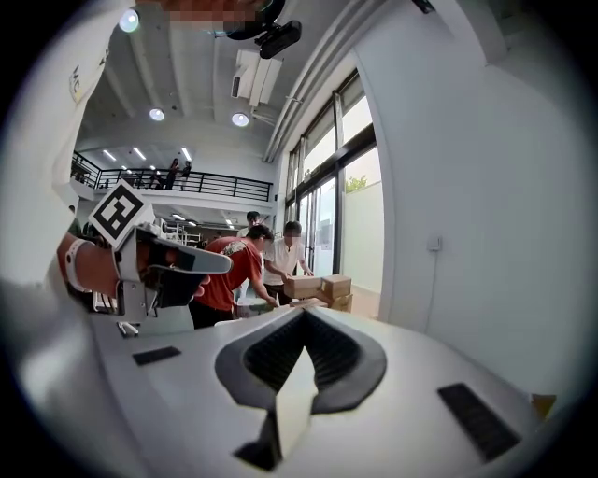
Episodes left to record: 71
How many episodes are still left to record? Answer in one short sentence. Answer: There are 71 episodes left to record.
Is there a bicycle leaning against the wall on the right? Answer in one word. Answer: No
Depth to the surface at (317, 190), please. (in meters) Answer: ~2.75 meters.
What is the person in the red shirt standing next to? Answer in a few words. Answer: A person in a white shirt
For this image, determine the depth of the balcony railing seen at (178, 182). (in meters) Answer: ~4.15 meters.
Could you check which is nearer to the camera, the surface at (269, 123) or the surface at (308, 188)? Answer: The surface at (308, 188).
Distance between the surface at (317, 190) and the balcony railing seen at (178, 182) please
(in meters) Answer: ~5.32 meters.
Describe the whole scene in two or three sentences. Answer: This is a fisheye view of a large room with white walls, tall windows and an upper level with a railing. A few people are gathered near some cardboard boxes, and one in a red shirt is bending over. Gripper parts fill the foreground, and a black and white square marker is on the left.
